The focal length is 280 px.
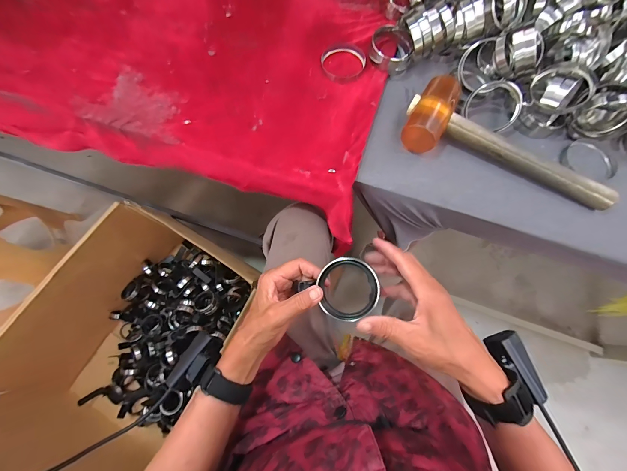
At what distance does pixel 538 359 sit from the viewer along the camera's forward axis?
1.051 meters

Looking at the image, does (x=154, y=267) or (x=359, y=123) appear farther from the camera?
(x=154, y=267)

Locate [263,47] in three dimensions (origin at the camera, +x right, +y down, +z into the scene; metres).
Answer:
(-0.084, -0.314, 0.475)

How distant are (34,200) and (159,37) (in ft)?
3.740

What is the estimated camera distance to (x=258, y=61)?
46.9 centimetres

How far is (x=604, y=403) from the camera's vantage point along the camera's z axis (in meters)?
0.977

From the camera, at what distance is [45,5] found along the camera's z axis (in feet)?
1.679

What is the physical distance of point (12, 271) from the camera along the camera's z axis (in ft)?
2.789

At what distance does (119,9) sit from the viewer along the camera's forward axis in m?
0.516

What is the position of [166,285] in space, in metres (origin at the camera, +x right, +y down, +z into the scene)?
(-0.539, 0.185, 1.040)

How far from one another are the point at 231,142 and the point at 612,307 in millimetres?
786

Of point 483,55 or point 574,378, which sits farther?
point 574,378

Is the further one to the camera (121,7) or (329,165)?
(121,7)

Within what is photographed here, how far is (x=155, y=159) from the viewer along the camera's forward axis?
490 millimetres

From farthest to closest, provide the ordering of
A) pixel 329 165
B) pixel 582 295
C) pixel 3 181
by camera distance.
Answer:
pixel 3 181 → pixel 582 295 → pixel 329 165

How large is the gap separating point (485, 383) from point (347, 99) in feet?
1.343

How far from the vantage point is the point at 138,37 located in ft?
1.629

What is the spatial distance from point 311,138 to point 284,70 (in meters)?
0.134

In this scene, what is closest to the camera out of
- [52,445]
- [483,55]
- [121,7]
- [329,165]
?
[329,165]

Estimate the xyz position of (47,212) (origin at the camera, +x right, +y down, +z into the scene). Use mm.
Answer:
(-931, -82, 994)

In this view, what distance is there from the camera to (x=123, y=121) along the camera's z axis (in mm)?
443

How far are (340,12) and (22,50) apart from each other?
0.547 metres

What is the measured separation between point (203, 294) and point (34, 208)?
2.101ft
